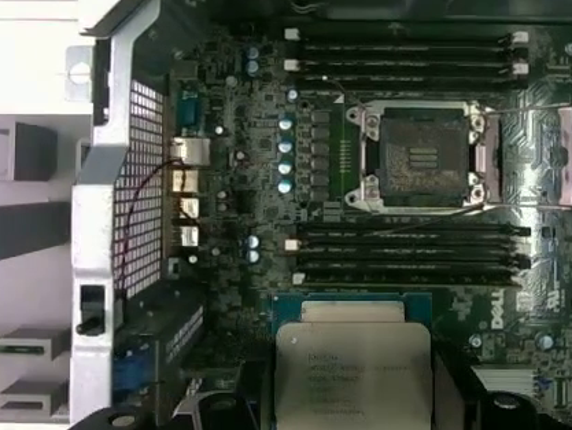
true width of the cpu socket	0.088 metres.
